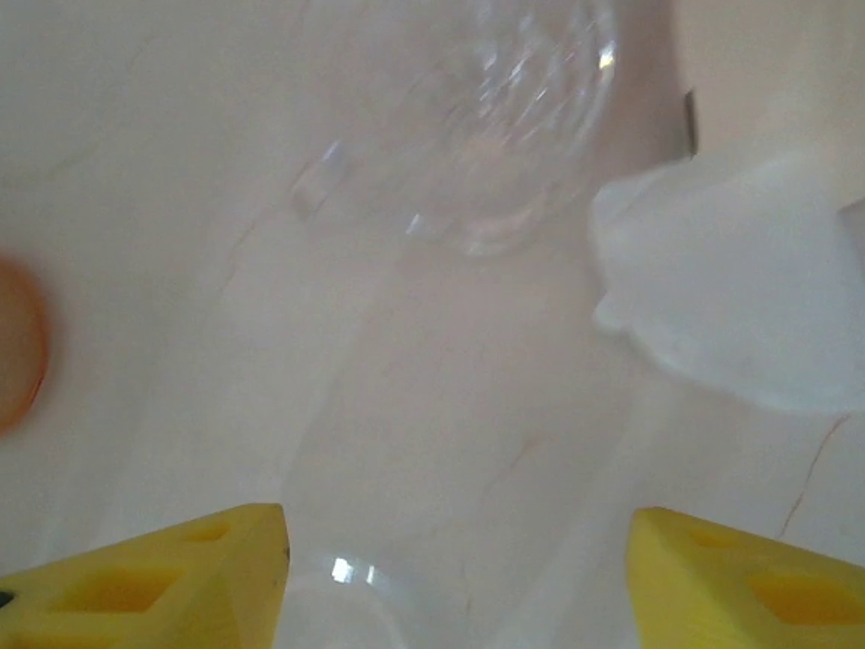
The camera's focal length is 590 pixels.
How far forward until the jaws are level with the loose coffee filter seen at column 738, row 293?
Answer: 15.1 cm.
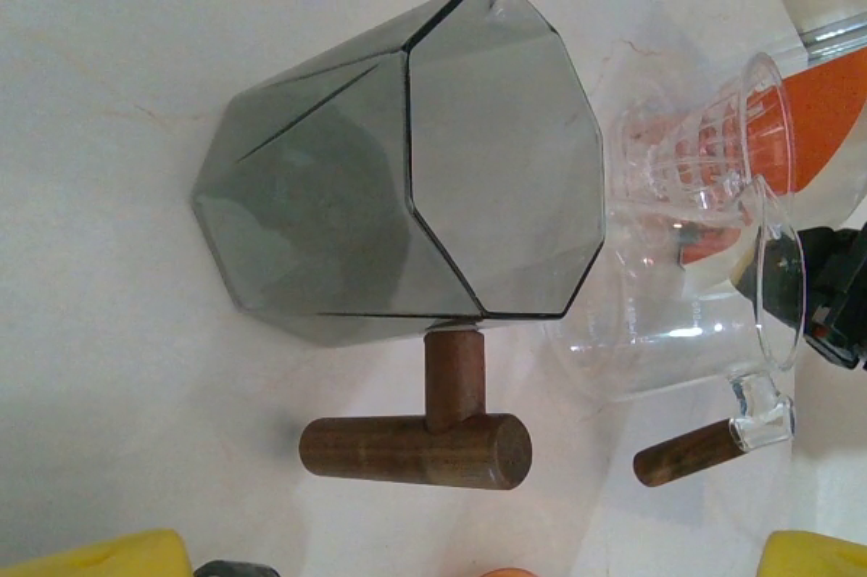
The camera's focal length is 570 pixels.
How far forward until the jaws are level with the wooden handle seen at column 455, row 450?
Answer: 5.0 cm.
